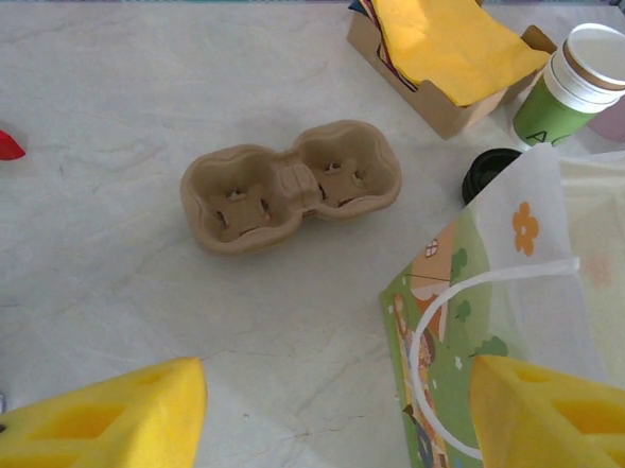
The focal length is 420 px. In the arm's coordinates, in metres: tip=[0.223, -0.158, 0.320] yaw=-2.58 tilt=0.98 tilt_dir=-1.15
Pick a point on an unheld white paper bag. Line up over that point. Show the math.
Unheld white paper bag: pixel (532, 241)
Spot straight below the gripper: (264, 434)
Offset right in the image ≈ 0.104 m
Offset up in the image ≈ 0.070 m
Image right, in the arm's axes = (cos(yaw), sin(yaw)) = (cos(-2.58), sin(-2.58)) = (-0.846, -0.533)
Image up, in the arm's axes = (-sin(yaw), cos(yaw)) = (0.533, -0.846)
Move = offset right * image right + offset up * image up = 0.104 * (-0.846, -0.533) + 0.070 * (0.533, -0.846) = (-0.051, -0.115) m
Target = tip + move = (0.223, -0.158) + (-0.051, -0.115) = (0.172, -0.273) m
Distance to move = sqrt((-0.051)^2 + (-0.115)^2) = 0.126 m
Lined up already (within 0.02 m)? 0.126 >= 0.02, so no
